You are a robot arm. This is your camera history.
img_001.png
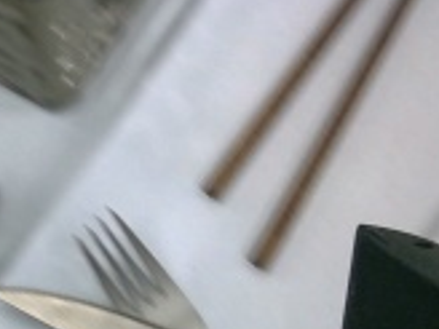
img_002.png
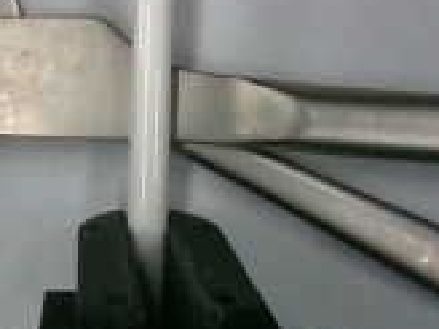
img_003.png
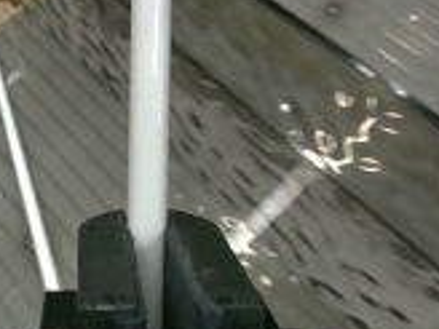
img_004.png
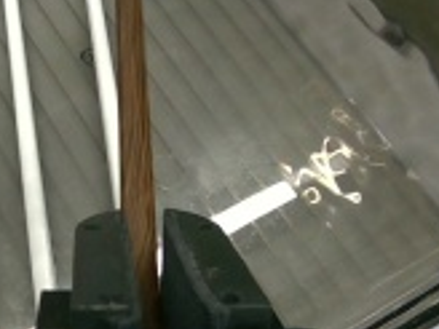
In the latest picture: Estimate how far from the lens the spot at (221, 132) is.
Roughly 212 mm
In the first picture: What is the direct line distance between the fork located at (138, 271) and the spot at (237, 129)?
Roughly 73 mm
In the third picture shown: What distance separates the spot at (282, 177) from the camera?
Roughly 261 mm
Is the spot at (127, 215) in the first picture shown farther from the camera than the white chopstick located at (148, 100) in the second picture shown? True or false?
True
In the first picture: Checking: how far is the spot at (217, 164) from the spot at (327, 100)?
Roughly 56 mm
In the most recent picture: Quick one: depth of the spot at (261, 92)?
Roughly 222 mm
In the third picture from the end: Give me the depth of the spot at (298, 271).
Roughly 111 mm
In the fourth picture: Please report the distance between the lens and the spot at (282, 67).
Roughly 229 mm
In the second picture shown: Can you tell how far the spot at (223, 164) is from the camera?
Roughly 105 mm
